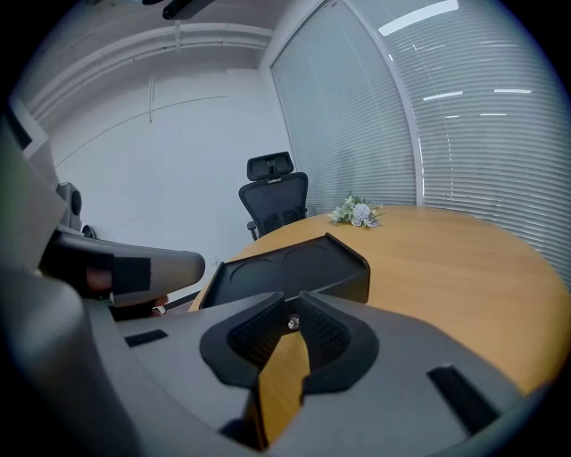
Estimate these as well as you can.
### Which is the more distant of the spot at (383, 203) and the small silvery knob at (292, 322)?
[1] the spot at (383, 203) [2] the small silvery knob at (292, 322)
1

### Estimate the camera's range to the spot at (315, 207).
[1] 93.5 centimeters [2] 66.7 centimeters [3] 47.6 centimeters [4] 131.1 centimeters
4

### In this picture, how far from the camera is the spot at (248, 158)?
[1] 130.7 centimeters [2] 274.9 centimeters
1

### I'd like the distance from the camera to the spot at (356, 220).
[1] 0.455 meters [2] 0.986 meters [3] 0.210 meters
1

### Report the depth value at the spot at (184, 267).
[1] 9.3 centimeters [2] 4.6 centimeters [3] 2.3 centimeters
1

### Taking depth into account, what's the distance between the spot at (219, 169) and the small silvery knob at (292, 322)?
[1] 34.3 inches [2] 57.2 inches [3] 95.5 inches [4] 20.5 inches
2

